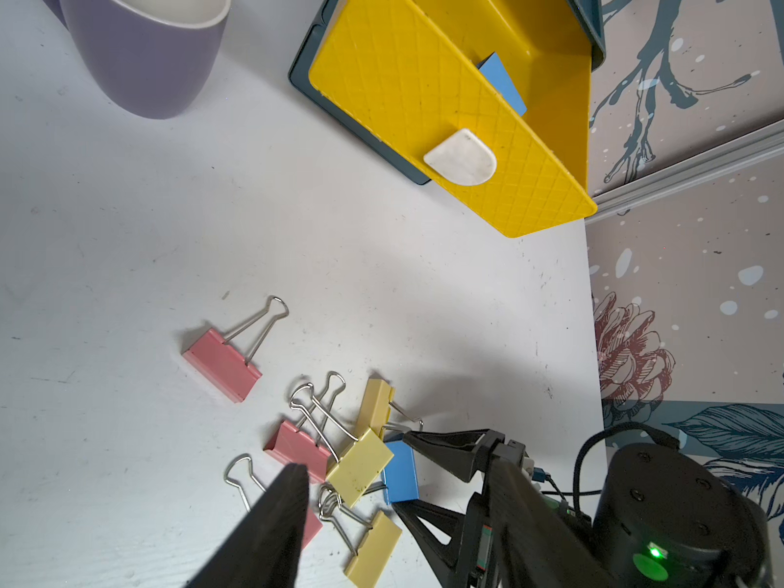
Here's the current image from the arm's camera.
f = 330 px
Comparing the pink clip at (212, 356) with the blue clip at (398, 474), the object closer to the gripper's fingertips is the pink clip.
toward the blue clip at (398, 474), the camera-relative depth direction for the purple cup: farther
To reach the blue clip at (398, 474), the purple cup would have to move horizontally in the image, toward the right.
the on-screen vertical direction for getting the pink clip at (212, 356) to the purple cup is up
